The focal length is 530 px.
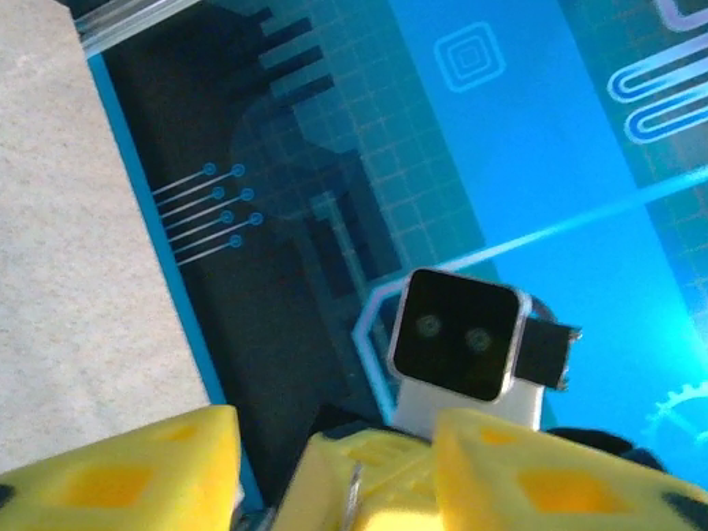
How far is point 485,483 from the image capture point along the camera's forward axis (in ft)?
0.221

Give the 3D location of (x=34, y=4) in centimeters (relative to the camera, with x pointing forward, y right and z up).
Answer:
(62.2, -39.7, 32.4)

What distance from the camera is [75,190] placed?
577mm

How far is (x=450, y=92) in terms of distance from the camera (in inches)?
27.10

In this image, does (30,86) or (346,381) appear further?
(346,381)

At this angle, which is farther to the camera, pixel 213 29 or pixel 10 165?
pixel 213 29

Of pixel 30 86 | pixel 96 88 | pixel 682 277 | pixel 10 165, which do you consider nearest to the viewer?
pixel 10 165

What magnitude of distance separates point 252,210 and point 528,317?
1.953ft

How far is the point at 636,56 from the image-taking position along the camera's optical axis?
25.50 inches

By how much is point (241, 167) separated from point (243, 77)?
12.8 centimetres

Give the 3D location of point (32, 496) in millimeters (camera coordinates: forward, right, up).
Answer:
(61, -38, -27)

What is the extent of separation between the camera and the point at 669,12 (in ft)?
2.094

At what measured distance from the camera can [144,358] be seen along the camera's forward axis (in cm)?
59.4

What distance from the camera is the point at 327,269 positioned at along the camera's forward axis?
0.728 meters

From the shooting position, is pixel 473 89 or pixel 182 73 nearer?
pixel 473 89

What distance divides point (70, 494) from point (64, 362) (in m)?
0.474

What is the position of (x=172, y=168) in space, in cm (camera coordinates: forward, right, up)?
(75.7, -26.4, 14.1)

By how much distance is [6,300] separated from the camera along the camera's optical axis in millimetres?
434

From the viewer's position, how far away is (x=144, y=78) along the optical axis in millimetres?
758

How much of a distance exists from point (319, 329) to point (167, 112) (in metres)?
0.384

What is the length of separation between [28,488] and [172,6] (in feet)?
2.640

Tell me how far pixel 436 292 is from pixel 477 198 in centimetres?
52.1

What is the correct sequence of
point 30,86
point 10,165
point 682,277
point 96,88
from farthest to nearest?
point 96,88 > point 682,277 > point 30,86 > point 10,165
